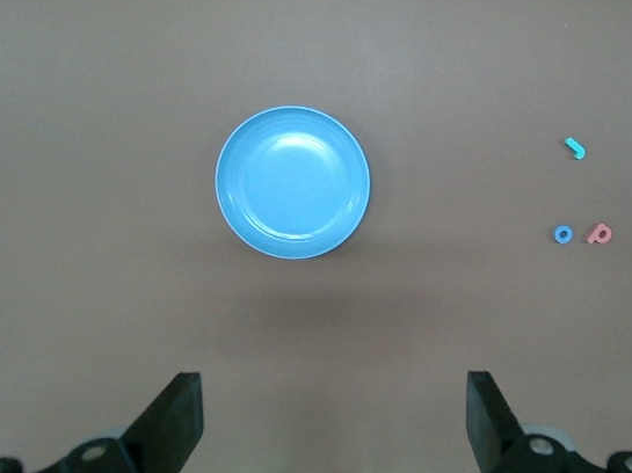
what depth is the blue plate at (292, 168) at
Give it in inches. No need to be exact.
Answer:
Approx. 23 inches
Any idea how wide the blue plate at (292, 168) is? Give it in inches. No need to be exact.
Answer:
Approx. 8 inches
